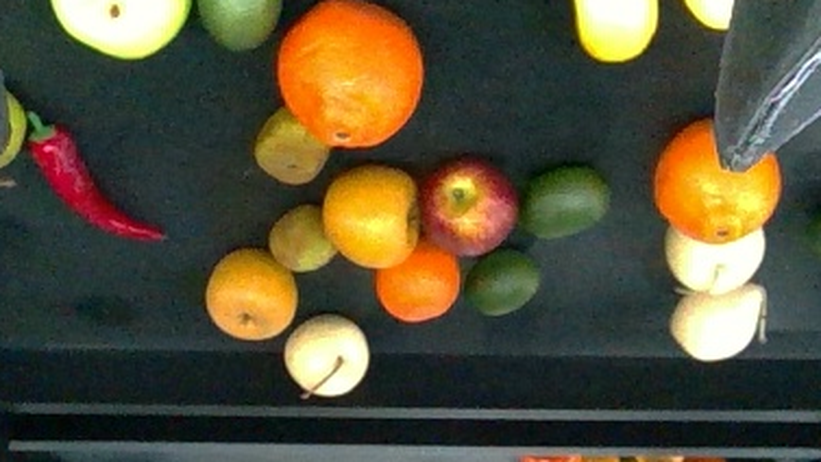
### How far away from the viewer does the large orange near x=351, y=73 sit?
Approx. 0.565 m

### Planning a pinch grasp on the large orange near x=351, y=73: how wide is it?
Approx. 0.097 m

